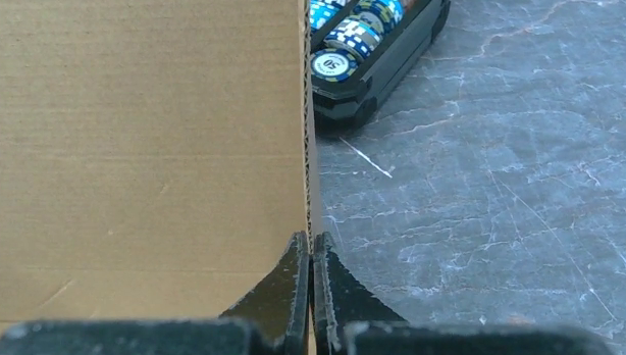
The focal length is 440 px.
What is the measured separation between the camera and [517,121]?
0.364m

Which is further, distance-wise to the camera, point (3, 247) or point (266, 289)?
point (3, 247)

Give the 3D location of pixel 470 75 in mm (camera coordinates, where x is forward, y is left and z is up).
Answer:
(405, -145, 93)

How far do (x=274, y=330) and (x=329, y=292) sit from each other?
0.87 inches

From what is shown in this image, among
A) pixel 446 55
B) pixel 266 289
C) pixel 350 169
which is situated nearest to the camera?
pixel 266 289

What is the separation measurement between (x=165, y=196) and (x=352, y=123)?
0.605 ft

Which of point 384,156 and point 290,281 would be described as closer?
point 290,281

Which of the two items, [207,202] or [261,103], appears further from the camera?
[207,202]

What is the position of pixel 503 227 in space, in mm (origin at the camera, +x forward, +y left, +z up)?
(301, -131, -35)

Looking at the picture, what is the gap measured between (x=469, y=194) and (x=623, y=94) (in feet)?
0.598

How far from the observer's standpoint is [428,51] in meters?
0.431

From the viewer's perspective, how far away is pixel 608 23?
17.39 inches

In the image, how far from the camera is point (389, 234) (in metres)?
0.304

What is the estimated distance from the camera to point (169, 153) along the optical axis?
16.4cm

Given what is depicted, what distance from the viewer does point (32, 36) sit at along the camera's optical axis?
0.134 metres

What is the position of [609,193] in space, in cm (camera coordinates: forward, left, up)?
(31.3, -21.3, -1.1)

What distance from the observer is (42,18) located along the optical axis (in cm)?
13.0

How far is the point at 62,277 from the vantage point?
0.237 m

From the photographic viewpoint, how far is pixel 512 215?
1.007 feet

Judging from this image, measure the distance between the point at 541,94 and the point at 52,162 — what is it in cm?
37.4

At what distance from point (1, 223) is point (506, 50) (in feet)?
1.388

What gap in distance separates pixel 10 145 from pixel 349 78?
0.225 metres

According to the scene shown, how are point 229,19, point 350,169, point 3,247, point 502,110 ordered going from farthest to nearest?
point 502,110
point 350,169
point 3,247
point 229,19
